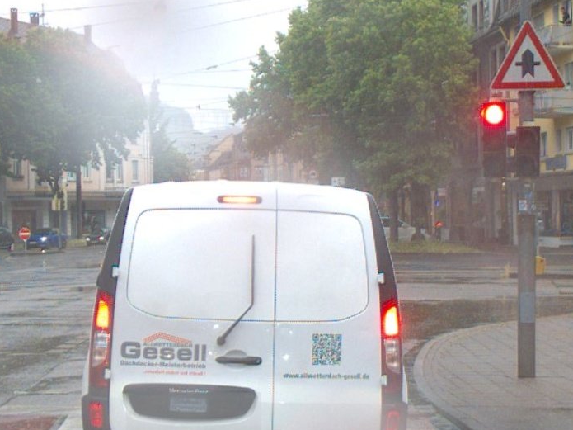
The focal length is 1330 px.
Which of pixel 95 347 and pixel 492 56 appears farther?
pixel 492 56

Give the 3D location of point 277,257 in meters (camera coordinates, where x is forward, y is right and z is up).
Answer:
(6.84, -0.05, -0.20)

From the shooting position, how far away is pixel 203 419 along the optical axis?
266 inches

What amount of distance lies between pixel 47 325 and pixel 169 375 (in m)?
0.67

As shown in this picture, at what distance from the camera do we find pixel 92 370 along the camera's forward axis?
22.6 ft

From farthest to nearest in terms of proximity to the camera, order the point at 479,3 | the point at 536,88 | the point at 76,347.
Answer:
the point at 536,88
the point at 479,3
the point at 76,347

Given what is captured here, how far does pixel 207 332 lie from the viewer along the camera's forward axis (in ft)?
22.4

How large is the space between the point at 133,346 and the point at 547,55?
916 cm

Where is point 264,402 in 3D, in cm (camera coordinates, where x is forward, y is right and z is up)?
(678, -11, -91)

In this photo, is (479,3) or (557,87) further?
(557,87)

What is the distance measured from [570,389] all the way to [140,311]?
7.74 metres

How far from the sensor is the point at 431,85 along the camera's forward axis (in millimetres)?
62446

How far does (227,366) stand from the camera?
6.81 meters

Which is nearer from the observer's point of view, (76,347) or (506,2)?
(76,347)

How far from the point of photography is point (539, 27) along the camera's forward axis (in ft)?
48.7

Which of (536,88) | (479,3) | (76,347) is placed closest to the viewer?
(76,347)

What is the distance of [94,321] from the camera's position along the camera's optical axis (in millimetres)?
6832

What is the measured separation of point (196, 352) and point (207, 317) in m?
0.18

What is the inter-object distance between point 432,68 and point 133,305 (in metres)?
57.4

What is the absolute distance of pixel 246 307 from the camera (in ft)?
22.3

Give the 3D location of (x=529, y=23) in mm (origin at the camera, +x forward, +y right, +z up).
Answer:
(14872, 2698, 2026)

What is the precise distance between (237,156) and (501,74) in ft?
27.9

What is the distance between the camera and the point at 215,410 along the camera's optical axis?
22.3 feet
